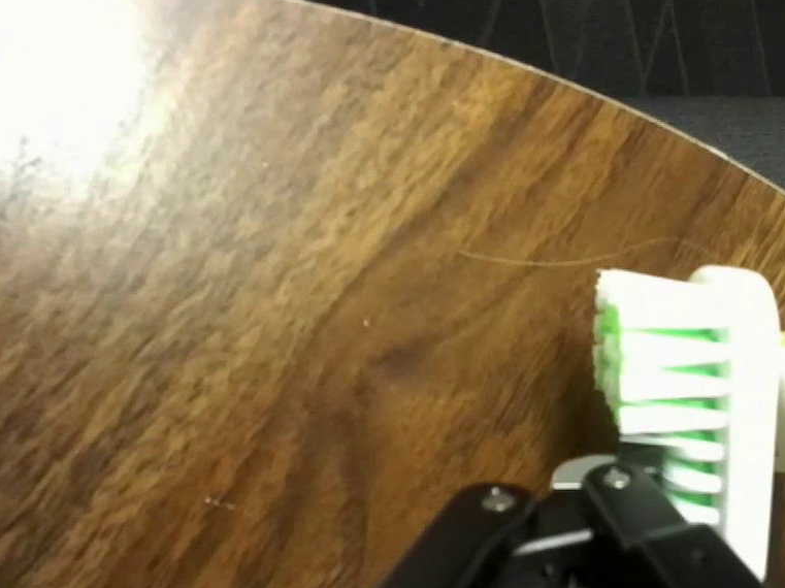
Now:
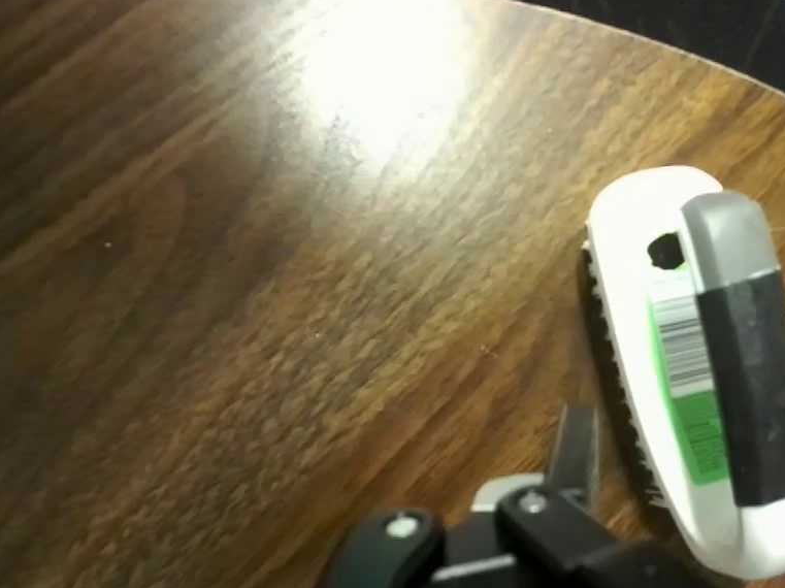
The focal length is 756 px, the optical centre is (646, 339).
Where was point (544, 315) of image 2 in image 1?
[297, 431]
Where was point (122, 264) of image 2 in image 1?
out of view
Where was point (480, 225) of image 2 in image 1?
[173, 320]
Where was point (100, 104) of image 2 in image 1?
out of view
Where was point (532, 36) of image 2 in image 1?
[213, 27]
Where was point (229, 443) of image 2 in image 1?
out of view
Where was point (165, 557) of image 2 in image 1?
out of view
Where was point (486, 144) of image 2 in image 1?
[162, 197]
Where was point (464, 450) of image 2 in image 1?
out of view
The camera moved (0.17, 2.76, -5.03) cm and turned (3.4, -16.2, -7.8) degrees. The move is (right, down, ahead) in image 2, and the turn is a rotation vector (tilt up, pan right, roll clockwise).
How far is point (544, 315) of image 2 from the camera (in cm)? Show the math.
In image 1: (297, 431)
Lens distortion: small
Corrected for the turn = (297, 431) rotated by (-3.4, 16.2, 7.8) degrees = (519, 437)
Parallax in y = 437 - 315 = 122 px
Pixels from centre = 437 - 339 = 98 px
Depth = (focal length * move down - pixels from centre * move ahead) / parallax = (756 * 2.76 - 98 * (-5.03)) / 122 = (2086.56 - (-492.94)) / 122 = 2579.5 / 122 = 21.1 cm
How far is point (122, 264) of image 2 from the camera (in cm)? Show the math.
In image 1: out of view, so can't triangulate
Depth ≈ 18.0 cm
